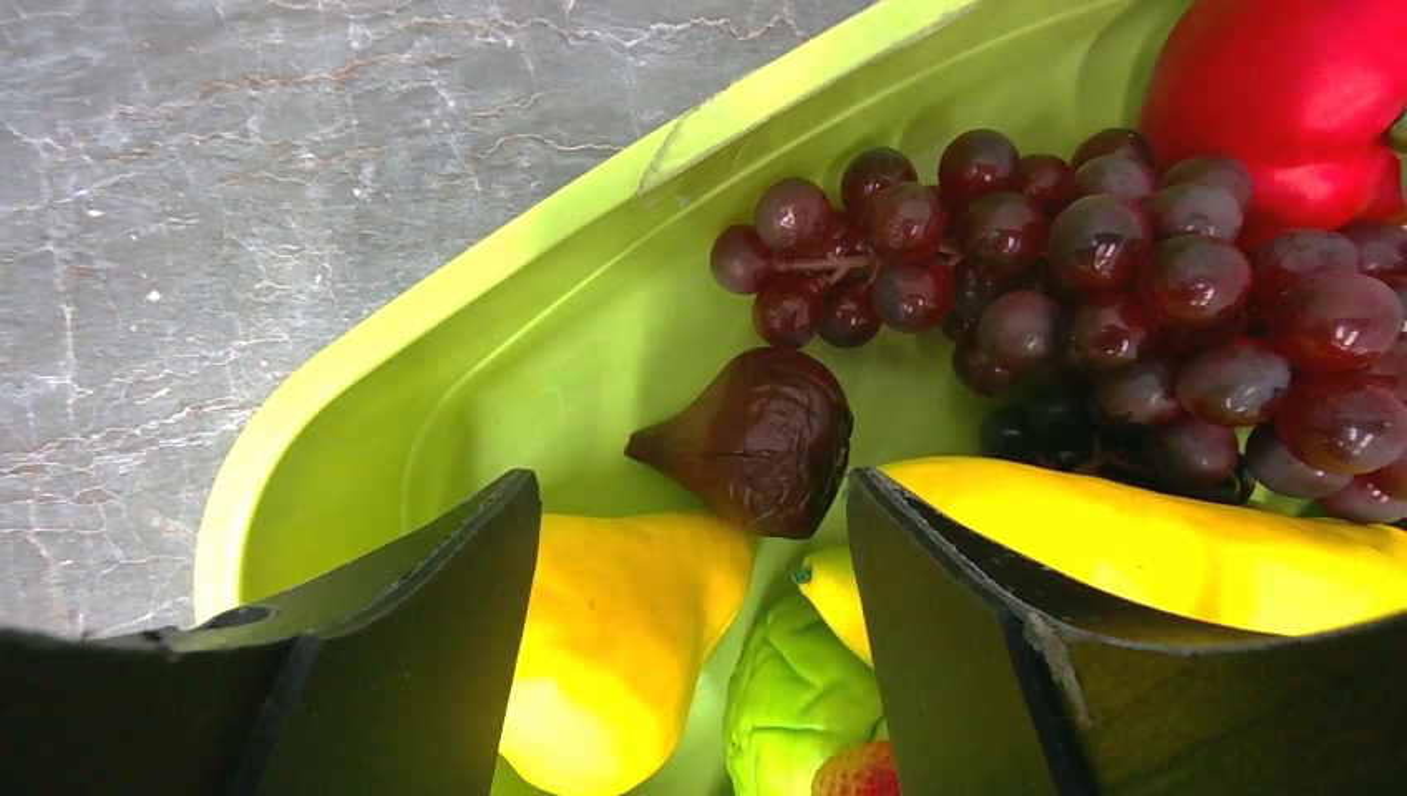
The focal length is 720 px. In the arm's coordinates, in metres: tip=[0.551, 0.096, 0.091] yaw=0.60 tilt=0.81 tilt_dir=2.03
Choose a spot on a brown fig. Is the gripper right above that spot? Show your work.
Brown fig: pixel (755, 440)
Where the gripper would land: (673, 451)
Error right in the picture ~ 0.018 m
Error up in the picture ~ 0.005 m
Picture right, in the arm's axes = (cos(yaw), sin(yaw)) = (cos(0.60), sin(0.60)) = (0.825, 0.565)
Picture up, in the arm's axes = (-sin(yaw), cos(yaw)) = (-0.565, 0.825)
Move = error right * picture right + error up * picture up = 0.018 * (0.825, 0.565) + 0.005 * (-0.565, 0.825) = (0.012, 0.014) m
New position = tip + move = (0.551, 0.096) + (0.012, 0.014) = (0.563, 0.110) m
Distance to move = sqrt(0.012**2 + 0.014**2) = 0.018 m
Lined up (within 0.02 m)? 0.018 < 0.02, so yes
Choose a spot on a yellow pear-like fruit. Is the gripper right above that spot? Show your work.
Yellow pear-like fruit: pixel (623, 630)
Where the gripper would land: (673, 451)
Error right in the picture ~ -0.015 m
Error up in the picture ~ -0.037 m
Picture right, in the arm's axes = (cos(yaw), sin(yaw)) = (cos(0.60), sin(0.60)) = (0.825, 0.565)
Picture up, in the arm's axes = (-sin(yaw), cos(yaw)) = (-0.565, 0.825)
Move = error right * picture right + error up * picture up = -0.015 * (0.825, 0.565) + (-0.037) * (-0.565, 0.825) = (0.009, -0.039) m
New position = tip + move = (0.551, 0.096) + (0.009, -0.039) = (0.560, 0.057) m
Distance to move = sqrt(0.009**2 + (-0.039)**2) = 0.040 m
Lined up (within 0.02 m)? 0.040 >= 0.02, so no
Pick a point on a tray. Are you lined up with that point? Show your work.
Tray: pixel (498, 382)
Where the gripper would land: (673, 451)
Error right in the picture ~ -0.049 m
Error up in the picture ~ 0.018 m
Picture right, in the arm's axes = (cos(yaw), sin(yaw)) = (cos(0.60), sin(0.60)) = (0.825, 0.565)
Picture up, in the arm's axes = (-sin(yaw), cos(yaw)) = (-0.565, 0.825)
Move = error right * picture right + error up * picture up = -0.049 * (0.825, 0.565) + 0.018 * (-0.565, 0.825) = (-0.051, -0.013) m
New position = tip + move = (0.551, 0.096) + (-0.051, -0.013) = (0.500, 0.083) m
Distance to move = sqrt((-0.051)**2 + (-0.013)**2) = 0.053 m
Lined up (within 0.02 m)? 0.053 >= 0.02, so no
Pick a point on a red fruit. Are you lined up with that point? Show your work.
Red fruit: pixel (1286, 92)
Where the gripper would land: (673, 451)
Error right in the picture ~ 0.138 m
Error up in the picture ~ 0.086 m
Picture right, in the arm's axes = (cos(yaw), sin(yaw)) = (cos(0.60), sin(0.60)) = (0.825, 0.565)
Picture up, in the arm's axes = (-sin(yaw), cos(yaw)) = (-0.565, 0.825)
Move = error right * picture right + error up * picture up = 0.138 * (0.825, 0.565) + 0.086 * (-0.565, 0.825) = (0.065, 0.149) m
New position = tip + move = (0.551, 0.096) + (0.065, 0.149) = (0.616, 0.245) m
Distance to move = sqrt(0.065**2 + 0.149**2) = 0.163 m
Lined up (within 0.02 m)? 0.163 >= 0.02, so no
